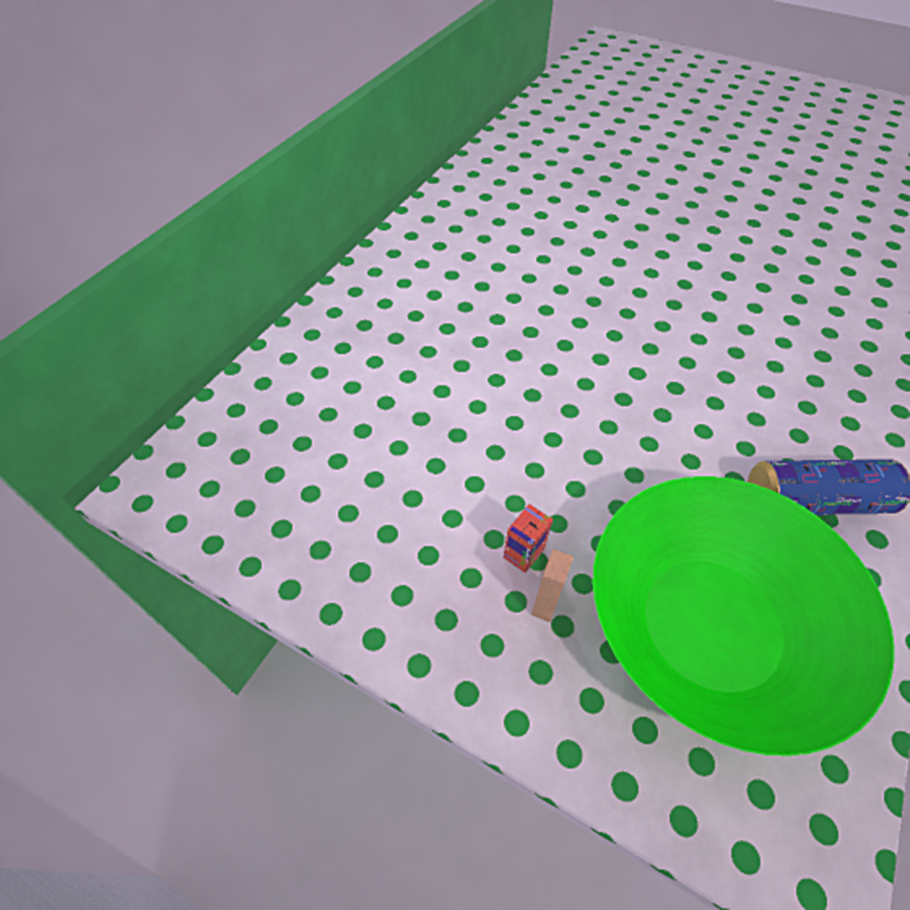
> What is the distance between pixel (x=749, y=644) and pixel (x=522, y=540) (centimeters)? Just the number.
21.6
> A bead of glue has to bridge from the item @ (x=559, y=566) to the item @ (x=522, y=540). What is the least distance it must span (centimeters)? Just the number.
2.1
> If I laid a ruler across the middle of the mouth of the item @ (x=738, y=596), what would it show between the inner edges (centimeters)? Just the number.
23.0
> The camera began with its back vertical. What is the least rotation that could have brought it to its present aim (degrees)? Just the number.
55
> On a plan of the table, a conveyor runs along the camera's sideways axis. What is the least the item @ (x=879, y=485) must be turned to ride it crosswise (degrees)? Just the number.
88
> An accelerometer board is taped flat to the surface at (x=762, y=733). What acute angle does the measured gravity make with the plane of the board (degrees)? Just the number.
44
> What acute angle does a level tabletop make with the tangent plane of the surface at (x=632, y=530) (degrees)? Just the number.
46
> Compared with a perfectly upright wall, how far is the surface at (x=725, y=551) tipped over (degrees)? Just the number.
47
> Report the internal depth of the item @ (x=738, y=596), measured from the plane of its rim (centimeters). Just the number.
5.7
